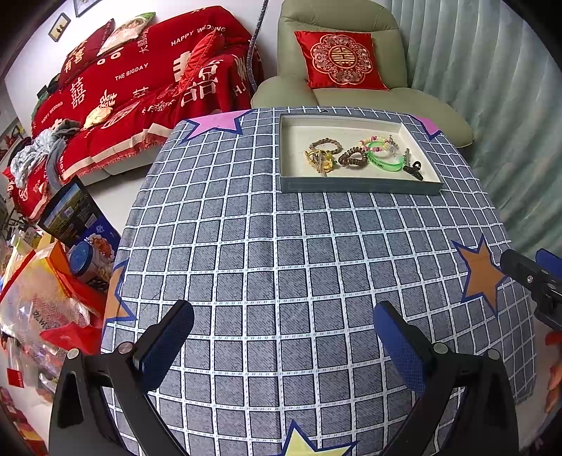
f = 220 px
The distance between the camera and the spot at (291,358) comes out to 206mm.
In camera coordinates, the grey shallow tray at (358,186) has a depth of 310mm.
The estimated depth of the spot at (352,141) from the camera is 381mm.
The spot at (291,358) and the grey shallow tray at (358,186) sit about 256mm from each other.
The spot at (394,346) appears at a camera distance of 72mm.
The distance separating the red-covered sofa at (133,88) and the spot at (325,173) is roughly 1515mm.
